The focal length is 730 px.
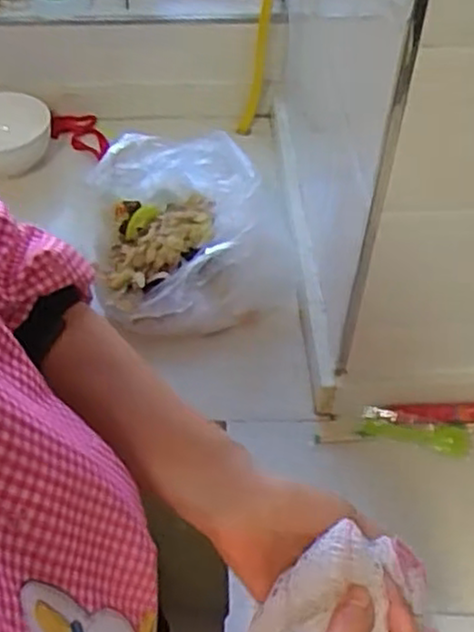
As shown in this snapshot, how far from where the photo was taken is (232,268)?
852mm

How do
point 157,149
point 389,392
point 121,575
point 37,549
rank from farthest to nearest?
point 157,149 > point 389,392 > point 121,575 > point 37,549

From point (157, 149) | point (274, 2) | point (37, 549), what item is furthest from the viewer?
point (274, 2)

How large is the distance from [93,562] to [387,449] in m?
0.485

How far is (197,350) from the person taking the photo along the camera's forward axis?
87.3 centimetres

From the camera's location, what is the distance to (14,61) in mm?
1190

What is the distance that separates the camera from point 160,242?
87.6cm

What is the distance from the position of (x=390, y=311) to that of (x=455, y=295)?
2.48 inches

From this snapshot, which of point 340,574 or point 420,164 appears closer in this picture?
point 340,574

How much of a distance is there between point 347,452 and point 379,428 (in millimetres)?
45

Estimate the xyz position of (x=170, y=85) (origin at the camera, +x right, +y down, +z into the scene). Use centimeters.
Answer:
(-11.2, -38.4, 119.8)

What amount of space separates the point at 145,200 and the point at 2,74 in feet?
1.410

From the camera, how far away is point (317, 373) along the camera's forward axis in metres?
0.801

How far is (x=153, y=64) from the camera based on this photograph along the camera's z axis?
1.189 metres

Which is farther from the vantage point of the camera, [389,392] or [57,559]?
[389,392]

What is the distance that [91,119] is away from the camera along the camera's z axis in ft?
3.975

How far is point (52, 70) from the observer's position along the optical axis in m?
1.179

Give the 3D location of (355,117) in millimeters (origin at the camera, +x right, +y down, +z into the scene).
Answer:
(216, -364, 1341)

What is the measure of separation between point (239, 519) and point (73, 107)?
0.935 m

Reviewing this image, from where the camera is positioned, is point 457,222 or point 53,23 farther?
point 53,23

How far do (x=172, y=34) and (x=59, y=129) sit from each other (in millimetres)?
246

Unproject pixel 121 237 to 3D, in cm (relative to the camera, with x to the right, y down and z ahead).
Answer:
(-15.3, -10.4, 94.8)

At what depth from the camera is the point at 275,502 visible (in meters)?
0.445
